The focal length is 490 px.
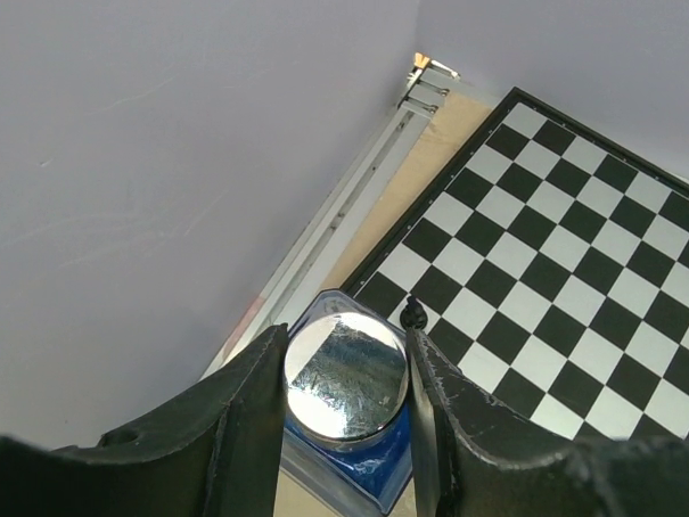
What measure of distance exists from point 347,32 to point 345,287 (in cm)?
22.1

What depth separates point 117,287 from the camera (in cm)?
31.6

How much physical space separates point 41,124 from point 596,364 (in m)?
0.415

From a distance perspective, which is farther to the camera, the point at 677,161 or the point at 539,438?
the point at 677,161

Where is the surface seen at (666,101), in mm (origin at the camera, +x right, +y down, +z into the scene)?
(312, -152, 451)

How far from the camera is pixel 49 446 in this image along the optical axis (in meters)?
0.328

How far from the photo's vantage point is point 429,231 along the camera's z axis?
457 millimetres

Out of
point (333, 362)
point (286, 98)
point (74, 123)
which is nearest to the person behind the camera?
point (333, 362)

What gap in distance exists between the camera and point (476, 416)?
0.264 ft

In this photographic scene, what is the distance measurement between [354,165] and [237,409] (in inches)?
18.84

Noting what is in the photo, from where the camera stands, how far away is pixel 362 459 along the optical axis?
13.9 centimetres

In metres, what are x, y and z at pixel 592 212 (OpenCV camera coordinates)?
(0.239, -0.044, 0.456)

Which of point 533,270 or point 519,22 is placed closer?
point 533,270

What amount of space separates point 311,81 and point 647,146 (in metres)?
0.362

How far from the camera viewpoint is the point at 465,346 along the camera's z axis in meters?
0.411

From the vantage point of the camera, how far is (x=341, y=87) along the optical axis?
0.455 metres

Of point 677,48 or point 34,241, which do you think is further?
point 677,48

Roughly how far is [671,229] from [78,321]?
1.625ft

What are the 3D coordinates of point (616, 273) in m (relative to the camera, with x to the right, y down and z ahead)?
(0.248, 0.014, 0.430)

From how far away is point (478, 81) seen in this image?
563mm

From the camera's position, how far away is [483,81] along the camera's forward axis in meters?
0.559

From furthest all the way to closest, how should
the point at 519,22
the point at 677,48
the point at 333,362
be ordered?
the point at 519,22 > the point at 677,48 > the point at 333,362

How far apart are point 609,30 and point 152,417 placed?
0.501 m
